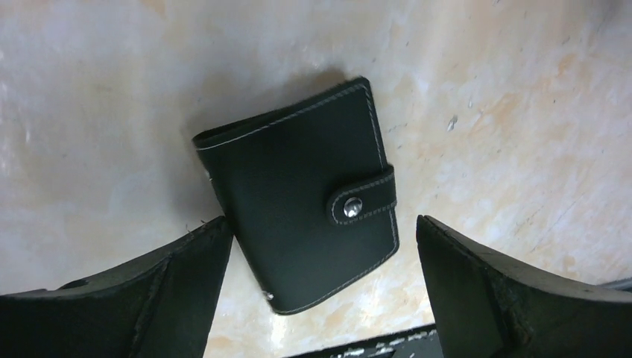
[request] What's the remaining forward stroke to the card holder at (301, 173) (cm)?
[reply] 0.7 cm
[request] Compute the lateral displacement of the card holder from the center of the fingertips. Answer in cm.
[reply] 0.8 cm left
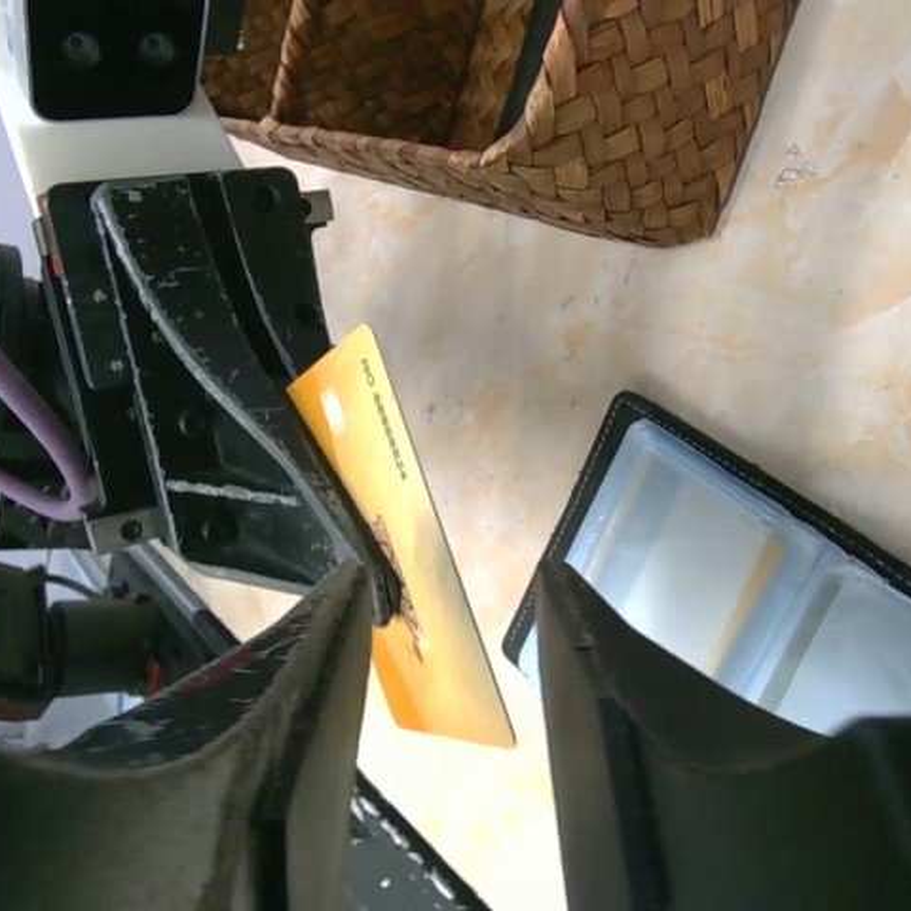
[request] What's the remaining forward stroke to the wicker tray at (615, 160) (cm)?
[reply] 11.6 cm
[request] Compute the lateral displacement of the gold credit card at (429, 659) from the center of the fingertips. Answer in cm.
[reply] 0.6 cm left
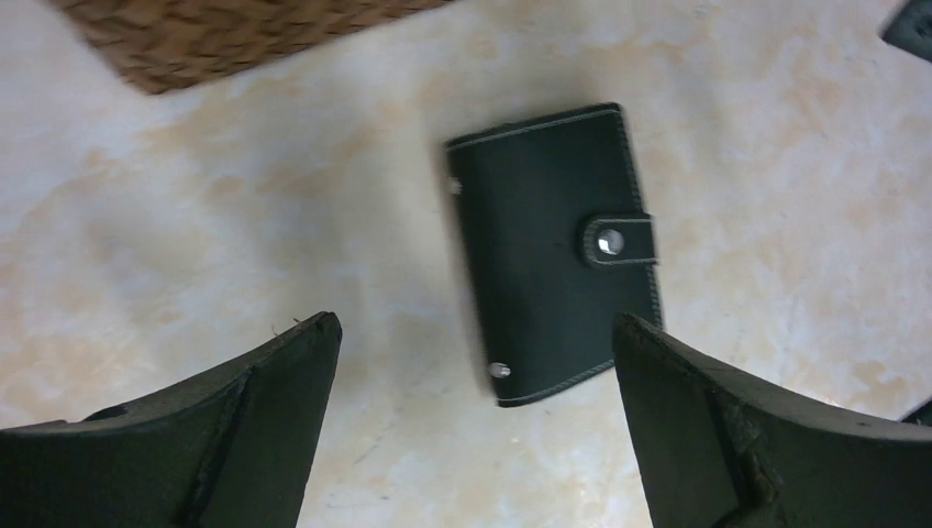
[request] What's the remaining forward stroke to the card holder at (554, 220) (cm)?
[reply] 5.0 cm
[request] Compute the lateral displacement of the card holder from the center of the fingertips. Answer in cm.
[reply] 3.1 cm right
